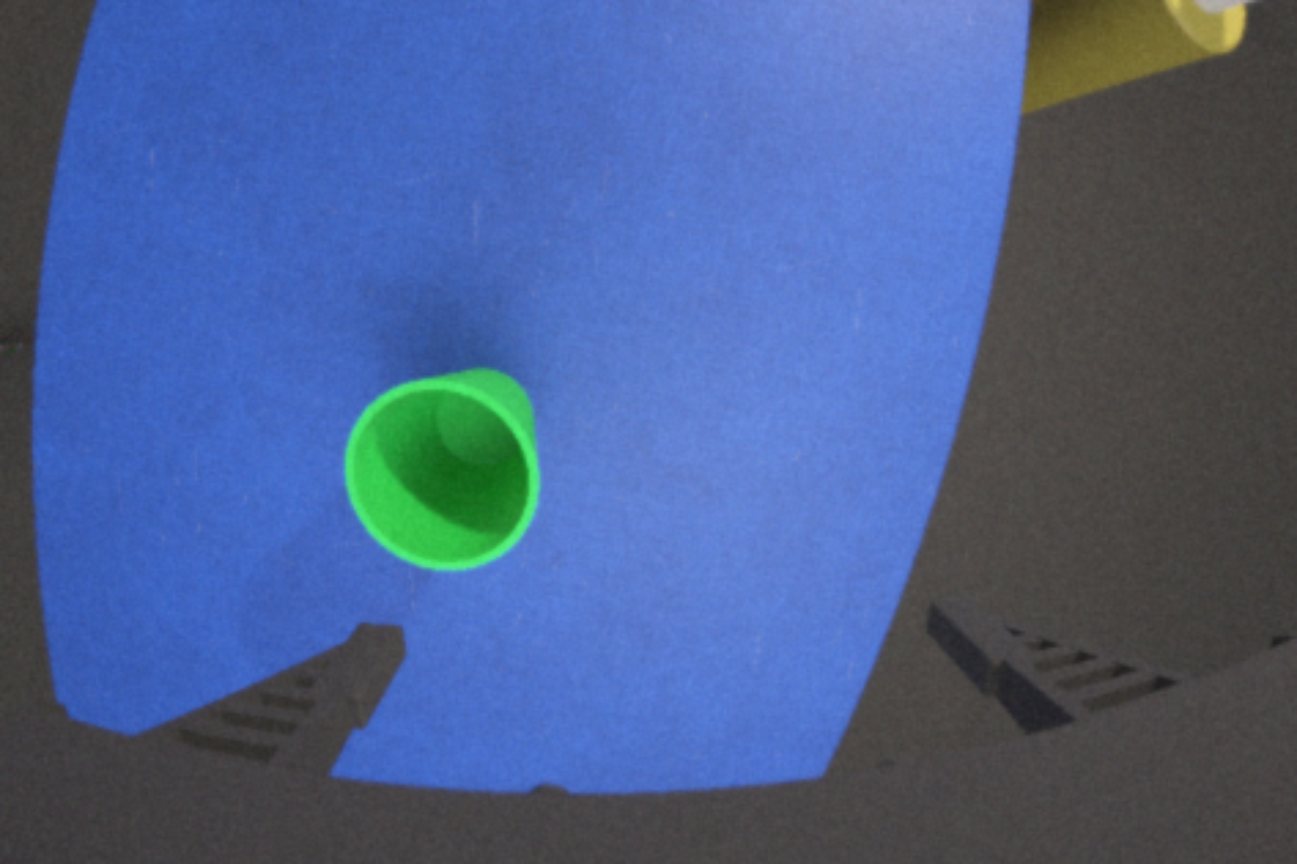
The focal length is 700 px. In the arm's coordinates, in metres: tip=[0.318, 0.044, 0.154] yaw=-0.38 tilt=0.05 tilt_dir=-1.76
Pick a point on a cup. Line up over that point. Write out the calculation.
Cup: at (445, 470)
Going straight down, the gripper lands at: (631, 414)
Offset right in the image ≈ -0.083 m
Offset up in the image ≈ -0.018 m
Image right, in the arm's axes = (cos(yaw), sin(yaw)) = (cos(-0.38), sin(-0.38)) = (0.929, -0.371)
Image up, in the arm's axes = (-sin(yaw), cos(yaw)) = (0.371, 0.929)
Move = offset right × image right + offset up × image up = -0.083 × (0.929, -0.371) + (-0.018) × (0.371, 0.929) = (-0.084, 0.014) m
New position = tip + move = (0.318, 0.044) + (-0.084, 0.014) = (0.234, 0.058) m
Length of the move = √((-0.084)² + 0.014²) = 0.085 m
Lined up to begin with (within 0.02 m)? 0.085 ≥ 0.02, so no
